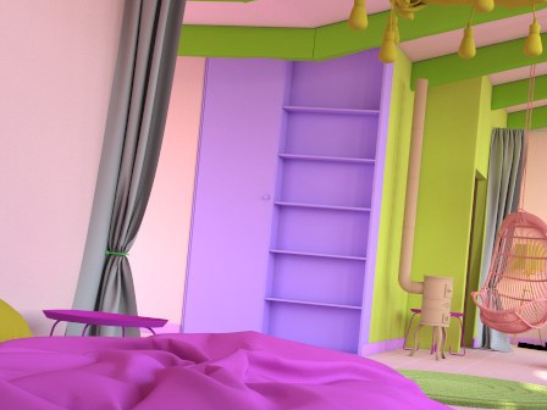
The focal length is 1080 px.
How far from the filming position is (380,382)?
368 cm

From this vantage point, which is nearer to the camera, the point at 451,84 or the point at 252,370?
the point at 252,370

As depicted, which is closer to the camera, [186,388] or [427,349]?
[186,388]

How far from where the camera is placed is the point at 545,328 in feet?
49.1

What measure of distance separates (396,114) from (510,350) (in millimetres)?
3797

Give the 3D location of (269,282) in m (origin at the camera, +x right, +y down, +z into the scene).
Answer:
(-0.04, 0.76, 10.64)

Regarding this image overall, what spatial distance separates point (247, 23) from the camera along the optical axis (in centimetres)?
985

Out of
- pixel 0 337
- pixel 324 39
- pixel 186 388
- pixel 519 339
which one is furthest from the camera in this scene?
pixel 519 339

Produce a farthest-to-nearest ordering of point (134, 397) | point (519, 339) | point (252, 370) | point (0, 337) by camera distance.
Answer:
point (519, 339), point (0, 337), point (252, 370), point (134, 397)

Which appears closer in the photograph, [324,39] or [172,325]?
[324,39]

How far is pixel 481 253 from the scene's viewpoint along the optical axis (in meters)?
13.6

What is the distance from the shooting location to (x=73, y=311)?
17.7 feet

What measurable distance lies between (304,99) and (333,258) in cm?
161

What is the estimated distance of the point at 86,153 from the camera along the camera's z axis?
230 inches

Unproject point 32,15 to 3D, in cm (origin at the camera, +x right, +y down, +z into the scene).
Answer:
(-115, -90, 525)

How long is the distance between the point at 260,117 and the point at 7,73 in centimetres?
570

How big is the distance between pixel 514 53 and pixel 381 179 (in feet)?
6.86

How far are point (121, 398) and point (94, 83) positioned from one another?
3.25 m

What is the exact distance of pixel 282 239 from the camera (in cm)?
1076

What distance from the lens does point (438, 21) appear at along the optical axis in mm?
9422

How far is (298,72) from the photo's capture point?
35.6 feet

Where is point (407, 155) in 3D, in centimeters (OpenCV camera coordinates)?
(144, -53, 1165)

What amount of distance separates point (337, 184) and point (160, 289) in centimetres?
206
